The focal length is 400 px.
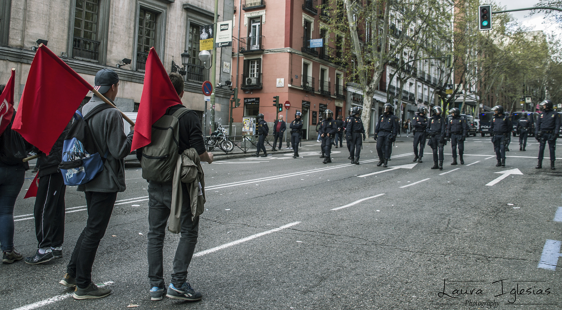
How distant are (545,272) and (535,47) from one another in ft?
162

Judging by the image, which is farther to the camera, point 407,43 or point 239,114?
point 239,114

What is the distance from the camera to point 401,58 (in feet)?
113

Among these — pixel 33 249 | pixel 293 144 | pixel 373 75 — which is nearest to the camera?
pixel 33 249

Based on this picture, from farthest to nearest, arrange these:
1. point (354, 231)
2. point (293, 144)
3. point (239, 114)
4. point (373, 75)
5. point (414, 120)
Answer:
1. point (239, 114)
2. point (373, 75)
3. point (293, 144)
4. point (414, 120)
5. point (354, 231)

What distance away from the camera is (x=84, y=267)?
10.1 ft

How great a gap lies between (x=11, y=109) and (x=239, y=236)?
8.99 ft

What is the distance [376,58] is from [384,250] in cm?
2536

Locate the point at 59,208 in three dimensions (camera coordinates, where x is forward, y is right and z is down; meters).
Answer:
(3.98, -2.21, 0.53)

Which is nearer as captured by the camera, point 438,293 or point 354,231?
point 438,293

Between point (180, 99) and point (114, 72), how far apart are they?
1.89ft

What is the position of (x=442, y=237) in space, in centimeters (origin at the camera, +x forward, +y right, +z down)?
(489, 198, 101)

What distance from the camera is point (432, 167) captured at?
12.1 m

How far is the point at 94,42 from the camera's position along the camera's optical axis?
18953 millimetres

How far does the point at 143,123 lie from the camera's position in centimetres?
297

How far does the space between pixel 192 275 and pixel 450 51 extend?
129 ft

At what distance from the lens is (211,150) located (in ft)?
62.5

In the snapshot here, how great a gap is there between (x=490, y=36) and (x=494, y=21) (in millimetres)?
1665

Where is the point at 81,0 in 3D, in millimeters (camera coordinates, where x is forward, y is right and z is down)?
(18609, -9279, -7181)

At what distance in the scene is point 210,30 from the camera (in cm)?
1766

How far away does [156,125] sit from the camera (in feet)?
10.1

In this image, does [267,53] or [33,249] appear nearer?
[33,249]

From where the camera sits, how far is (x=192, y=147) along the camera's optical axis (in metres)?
3.10
